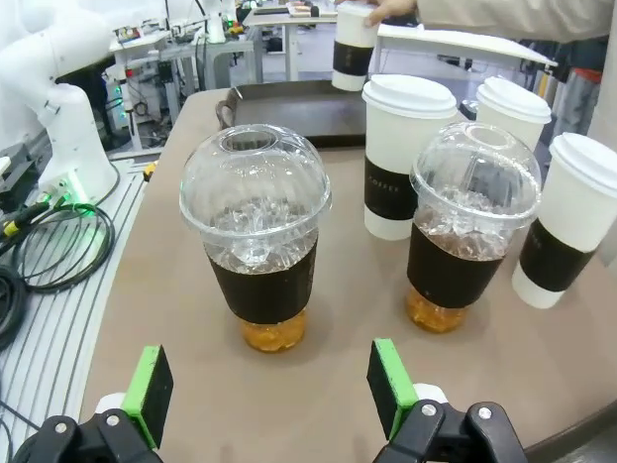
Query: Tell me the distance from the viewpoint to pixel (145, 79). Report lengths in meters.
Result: 2.555 m
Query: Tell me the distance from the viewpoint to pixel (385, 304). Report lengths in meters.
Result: 0.325 m
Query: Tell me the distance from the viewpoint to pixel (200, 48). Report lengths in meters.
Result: 1.951 m
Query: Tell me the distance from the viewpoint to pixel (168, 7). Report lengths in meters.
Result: 2.007 m
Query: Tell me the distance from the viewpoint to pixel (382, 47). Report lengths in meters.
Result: 1.680 m
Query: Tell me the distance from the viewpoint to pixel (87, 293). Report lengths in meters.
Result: 0.512 m
